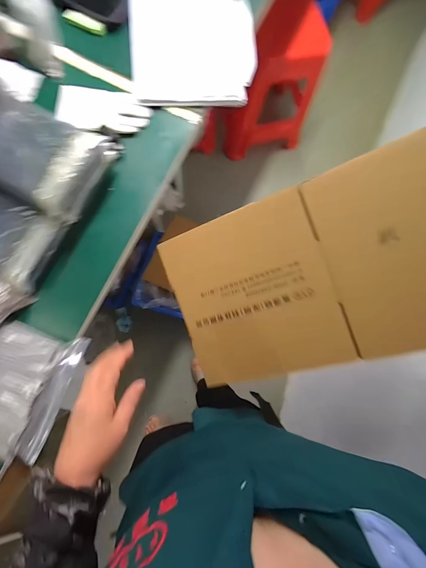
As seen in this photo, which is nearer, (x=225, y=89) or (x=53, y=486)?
(x=53, y=486)

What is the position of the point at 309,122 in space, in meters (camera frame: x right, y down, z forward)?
(0.589, -0.991, 1.557)

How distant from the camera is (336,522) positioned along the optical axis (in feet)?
0.580

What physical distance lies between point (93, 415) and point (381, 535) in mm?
256

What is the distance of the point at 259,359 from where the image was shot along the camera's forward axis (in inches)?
16.66

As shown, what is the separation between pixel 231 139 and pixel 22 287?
1170 millimetres

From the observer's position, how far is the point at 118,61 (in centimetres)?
58.8

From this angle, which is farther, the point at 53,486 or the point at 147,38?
the point at 147,38

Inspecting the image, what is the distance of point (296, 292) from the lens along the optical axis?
39.6 centimetres

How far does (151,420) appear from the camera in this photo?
1.122 m

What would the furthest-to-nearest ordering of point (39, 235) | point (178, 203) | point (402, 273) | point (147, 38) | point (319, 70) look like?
point (319, 70)
point (178, 203)
point (147, 38)
point (39, 235)
point (402, 273)

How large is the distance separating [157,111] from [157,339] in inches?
37.57

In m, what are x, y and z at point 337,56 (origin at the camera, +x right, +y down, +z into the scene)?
(0.664, -1.214, 1.334)

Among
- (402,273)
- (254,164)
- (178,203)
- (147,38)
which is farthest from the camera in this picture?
(254,164)

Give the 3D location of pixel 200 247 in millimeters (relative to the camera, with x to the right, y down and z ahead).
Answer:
(-22, -63, 446)

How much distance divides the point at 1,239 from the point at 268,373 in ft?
1.679

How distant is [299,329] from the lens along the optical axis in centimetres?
39.8

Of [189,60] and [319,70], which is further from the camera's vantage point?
[319,70]

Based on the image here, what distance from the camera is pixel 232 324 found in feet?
1.455

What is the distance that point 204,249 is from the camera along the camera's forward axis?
445 millimetres

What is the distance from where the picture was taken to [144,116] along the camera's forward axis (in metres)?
0.519

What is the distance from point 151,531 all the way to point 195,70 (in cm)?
74.0

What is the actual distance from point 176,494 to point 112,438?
86 mm
